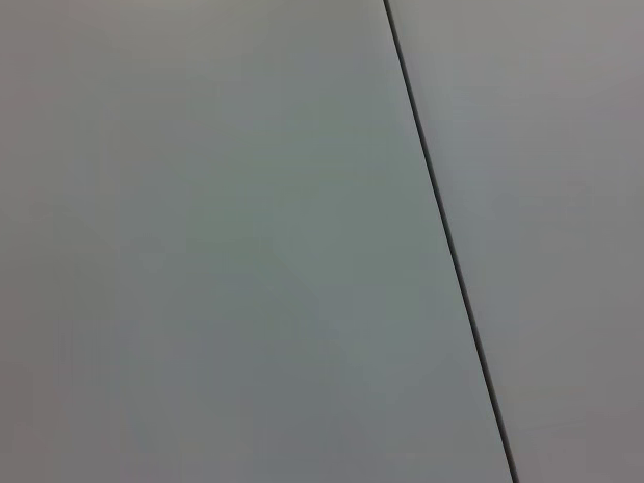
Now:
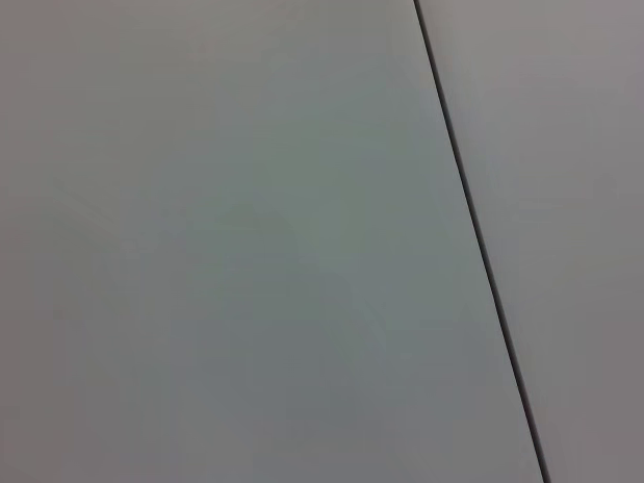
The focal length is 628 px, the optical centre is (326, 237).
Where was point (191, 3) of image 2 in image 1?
[193, 52]
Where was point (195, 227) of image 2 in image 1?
[194, 260]
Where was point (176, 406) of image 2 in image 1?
[175, 428]
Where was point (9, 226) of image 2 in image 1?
[21, 258]
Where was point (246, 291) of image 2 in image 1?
[241, 320]
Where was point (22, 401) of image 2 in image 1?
[31, 423]
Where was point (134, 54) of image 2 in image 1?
[140, 99]
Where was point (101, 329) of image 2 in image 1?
[106, 355]
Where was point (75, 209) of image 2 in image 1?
[83, 243]
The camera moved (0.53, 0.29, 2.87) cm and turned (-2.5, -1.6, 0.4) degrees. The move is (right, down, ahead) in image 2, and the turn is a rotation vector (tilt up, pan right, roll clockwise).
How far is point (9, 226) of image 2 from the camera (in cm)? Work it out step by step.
Match in image 1: (21, 258)
Lens distortion: small
Corrected for the turn = (21, 258) rotated by (2.5, 1.6, -0.4) degrees = (43, 233)
Disparity in x = 43 - 9 = 34 px
Pixels from centre = 43 - 326 = -283 px
Depth = (focal length * move right - pixels from centre * move ahead) / disparity = (628 * 0.53 - (-283) * 2.87) / 34 = (332.84 - (-812.21)) / 34 = 1145.05 / 34 = 33.7 cm
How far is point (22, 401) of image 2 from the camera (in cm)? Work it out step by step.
Match in image 1: (31, 423)
Lens distortion: small
Corrected for the turn = (31, 423) rotated by (2.5, 1.6, -0.4) degrees = (57, 393)
Disparity in x = 57 - 22 = 35 px
Pixels from centre = 57 - 326 = -269 px
Depth = (focal length * move right - pixels from centre * move ahead) / disparity = (628 * 0.53 - (-269) * 2.87) / 35 = (332.84 - (-772.03)) / 35 = 1104.87 / 35 = 31.6 cm
